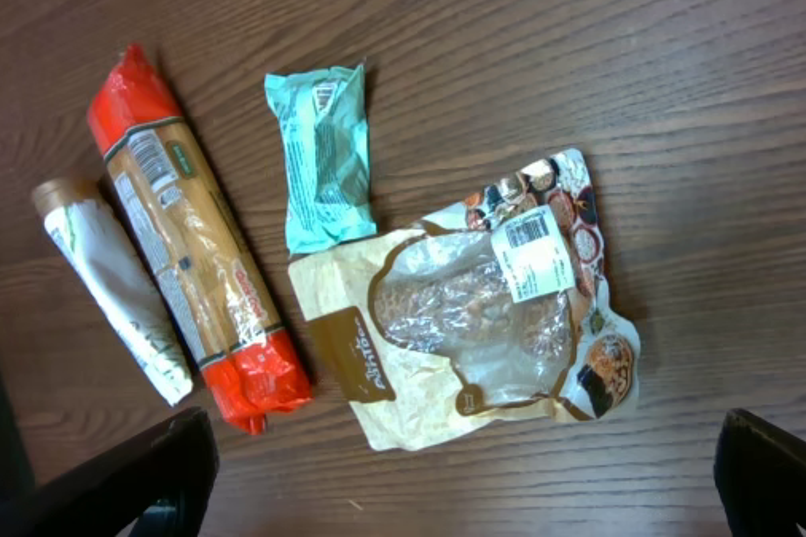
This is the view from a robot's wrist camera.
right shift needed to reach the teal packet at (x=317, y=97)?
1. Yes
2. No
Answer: 2
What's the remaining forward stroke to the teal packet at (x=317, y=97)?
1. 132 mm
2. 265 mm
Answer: 2
